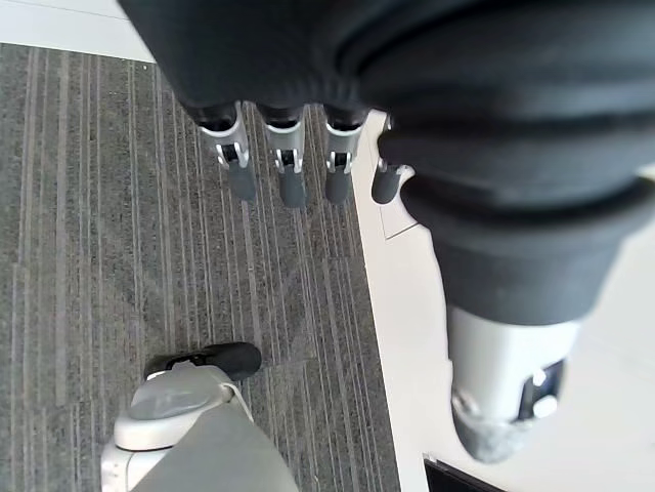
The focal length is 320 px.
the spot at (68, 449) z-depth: 47.1 cm
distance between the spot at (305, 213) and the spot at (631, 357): 55.6 cm
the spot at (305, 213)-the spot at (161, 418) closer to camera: The spot at (161, 418)
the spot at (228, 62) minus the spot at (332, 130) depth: -7.1 cm
